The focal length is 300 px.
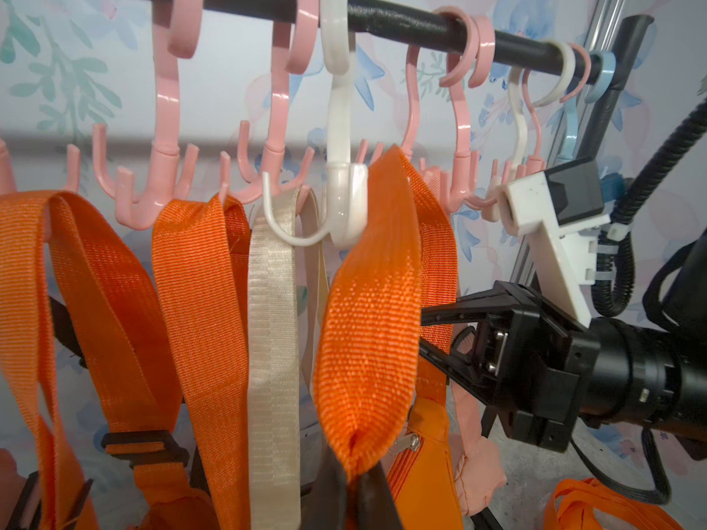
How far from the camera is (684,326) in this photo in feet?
0.553

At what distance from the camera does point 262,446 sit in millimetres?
183

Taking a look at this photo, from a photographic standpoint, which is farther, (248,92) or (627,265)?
(248,92)

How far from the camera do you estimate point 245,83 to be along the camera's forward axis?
0.345 m

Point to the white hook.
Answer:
[341, 202]

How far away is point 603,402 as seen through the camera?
0.166 m

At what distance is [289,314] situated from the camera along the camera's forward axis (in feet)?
0.579

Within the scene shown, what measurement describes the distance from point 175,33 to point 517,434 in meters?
0.244

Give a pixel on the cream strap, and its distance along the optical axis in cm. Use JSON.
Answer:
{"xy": [271, 322], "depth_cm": 17.8}

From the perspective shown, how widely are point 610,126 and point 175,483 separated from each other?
0.829 metres

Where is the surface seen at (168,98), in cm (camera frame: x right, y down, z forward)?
(-8.8, -7.4, 14.3)

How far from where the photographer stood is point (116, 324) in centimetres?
16.4

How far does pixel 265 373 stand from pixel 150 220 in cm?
10.1

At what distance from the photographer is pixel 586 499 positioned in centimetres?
45.5

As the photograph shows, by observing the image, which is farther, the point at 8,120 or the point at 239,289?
the point at 8,120

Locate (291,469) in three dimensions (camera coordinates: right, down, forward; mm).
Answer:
(-39, 120, 184)

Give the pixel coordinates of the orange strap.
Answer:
[369, 299]

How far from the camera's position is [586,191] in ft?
0.532

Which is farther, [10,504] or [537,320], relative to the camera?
[10,504]

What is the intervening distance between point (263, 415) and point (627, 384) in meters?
0.208
